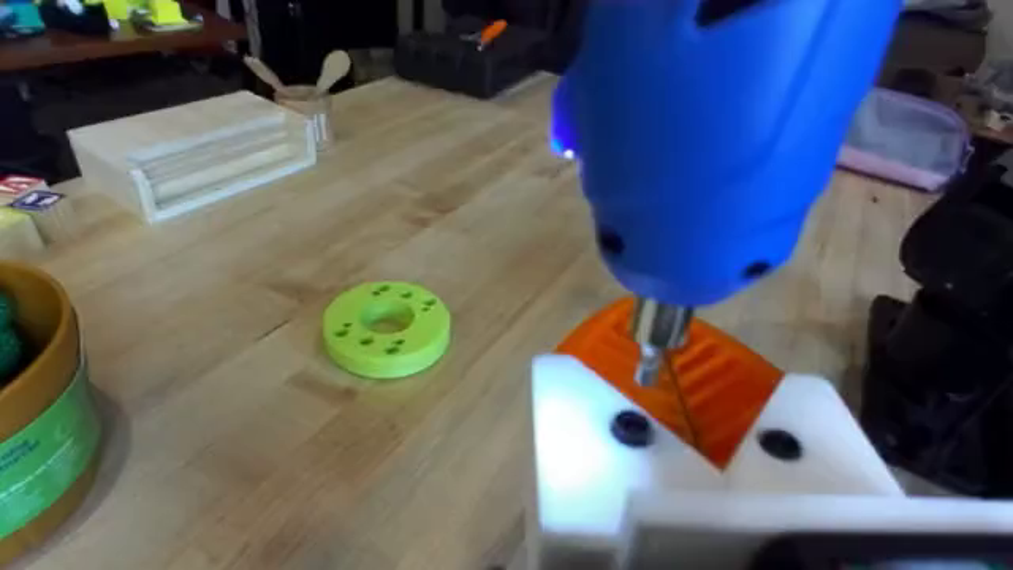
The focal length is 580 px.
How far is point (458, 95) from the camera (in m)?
0.859
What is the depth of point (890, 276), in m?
0.556
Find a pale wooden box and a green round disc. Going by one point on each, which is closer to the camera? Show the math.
Pale wooden box: at (178, 157), depth ~ 52.9 cm
Green round disc: at (385, 317), depth ~ 42.2 cm
Comparison: 42.2 < 52.9
Closer: green round disc
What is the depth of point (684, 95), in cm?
7.4
